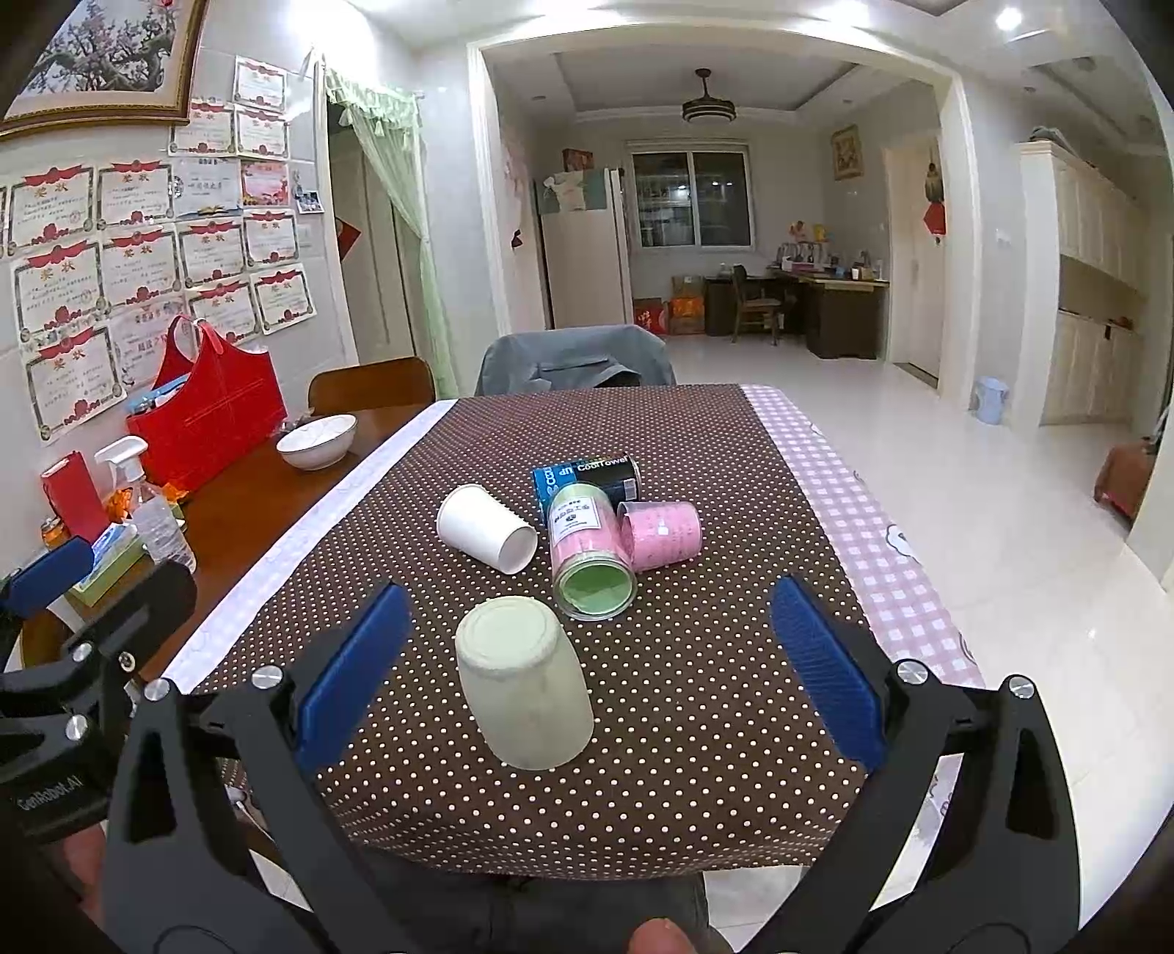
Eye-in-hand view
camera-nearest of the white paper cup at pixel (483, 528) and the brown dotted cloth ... The brown dotted cloth
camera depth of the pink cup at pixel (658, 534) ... 39.1 cm
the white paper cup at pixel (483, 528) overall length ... 10.4 cm
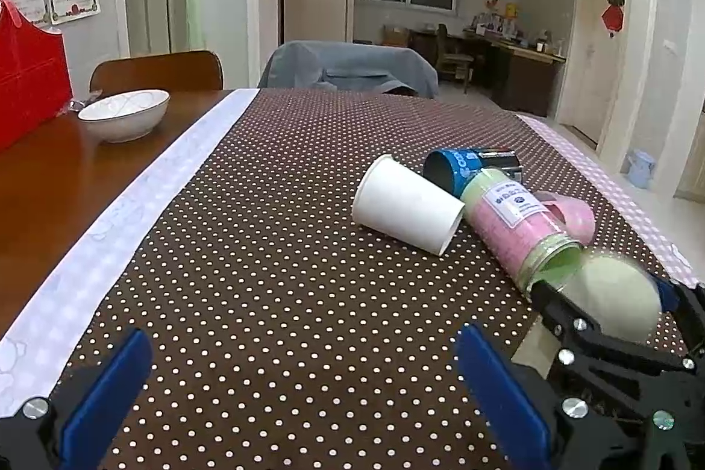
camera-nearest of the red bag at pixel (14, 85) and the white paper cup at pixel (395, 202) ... The white paper cup
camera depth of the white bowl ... 53.5 cm
